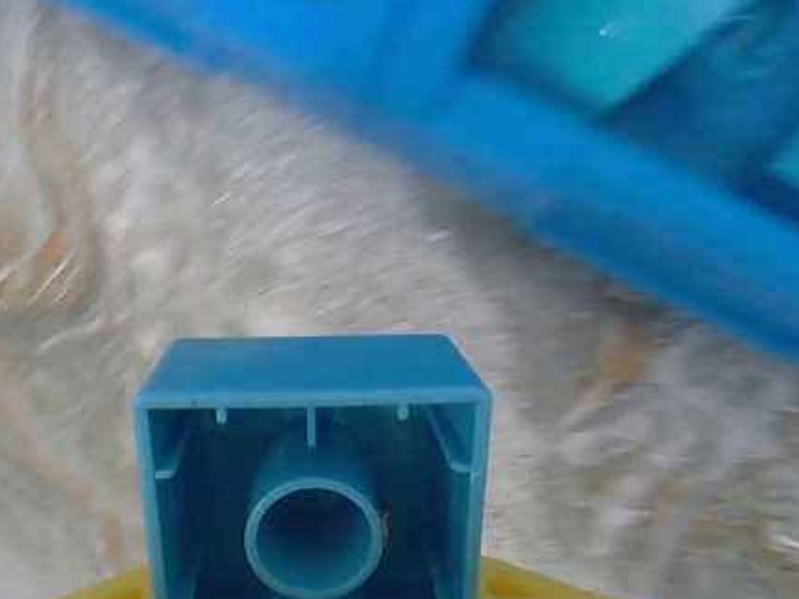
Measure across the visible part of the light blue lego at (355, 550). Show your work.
Real span ≈ 3.2 cm
Edges: (150, 550), (479, 550)
Span in the image = 479 - 150 = 329 px
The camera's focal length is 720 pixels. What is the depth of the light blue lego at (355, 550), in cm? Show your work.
Depth = focal length * real span / span in the image = 720 * 3.2 / 329 = 7.0 cm
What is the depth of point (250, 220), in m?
0.198
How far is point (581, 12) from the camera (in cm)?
15.6
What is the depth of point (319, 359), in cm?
7.9
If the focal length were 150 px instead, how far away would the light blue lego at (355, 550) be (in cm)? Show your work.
Depth = focal length * real span / span in the image = 150 * 3.2 / 329 = 1.5 cm
